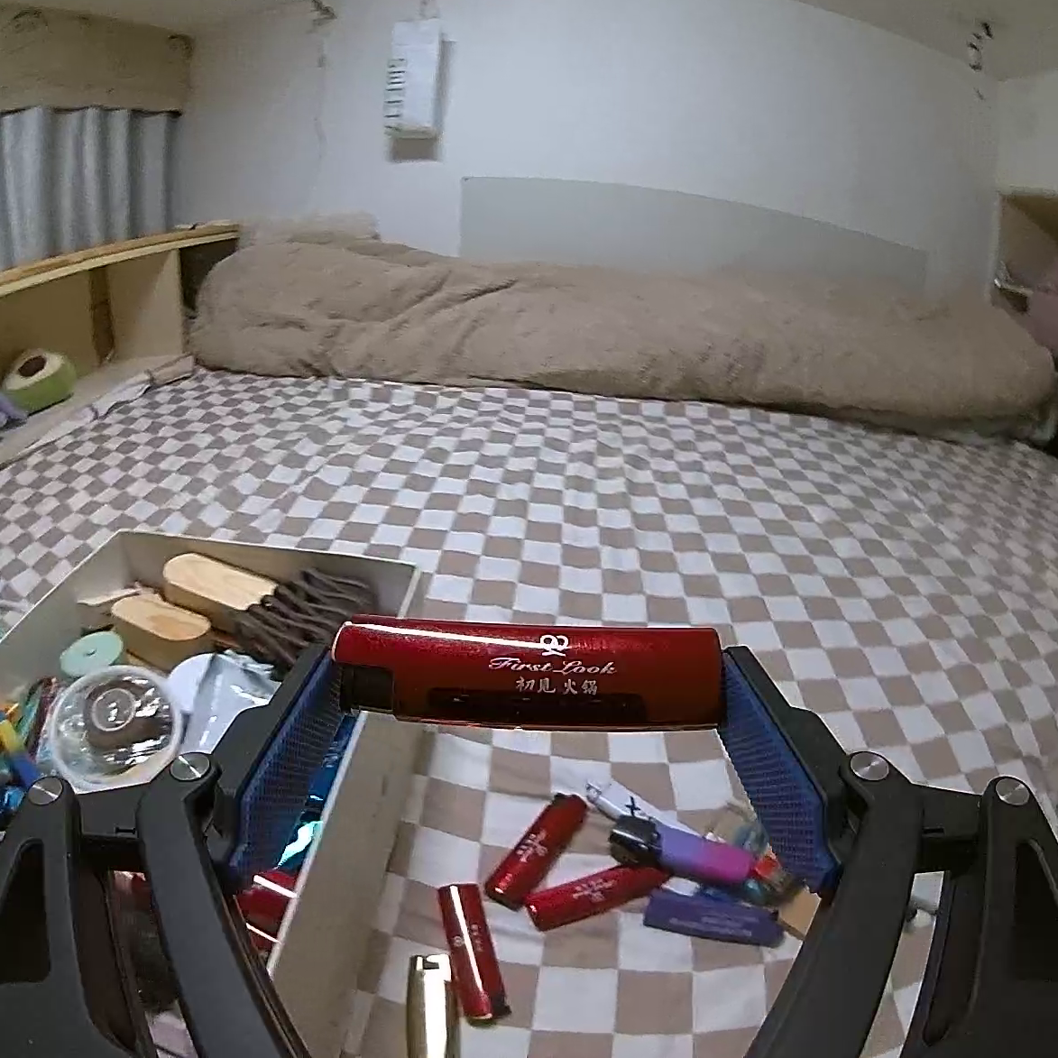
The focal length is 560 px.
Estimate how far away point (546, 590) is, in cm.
50.5
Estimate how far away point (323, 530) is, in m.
0.580
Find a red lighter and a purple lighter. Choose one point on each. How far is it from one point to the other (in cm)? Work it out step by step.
Red lighter: pixel (530, 671), depth ≈ 10.1 cm
Purple lighter: pixel (697, 858), depth ≈ 25.3 cm
Offset across the image ≈ 18.7 cm
Depth offset = 25.3 − 10.1 = 15.2 cm
Straight-line distance = √(offset across the image² + depth offset²) = √(18.7² + 15.2²) = 24.1 cm
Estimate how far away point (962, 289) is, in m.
1.047
